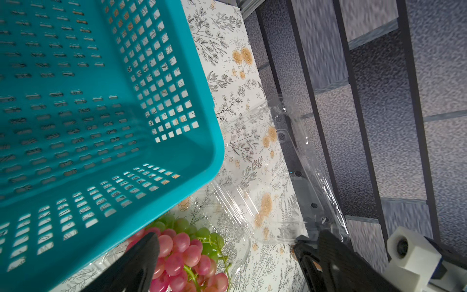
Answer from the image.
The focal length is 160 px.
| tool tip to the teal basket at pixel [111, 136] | 18.3 cm |
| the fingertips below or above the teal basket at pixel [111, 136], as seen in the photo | below |
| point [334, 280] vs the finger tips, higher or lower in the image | lower |
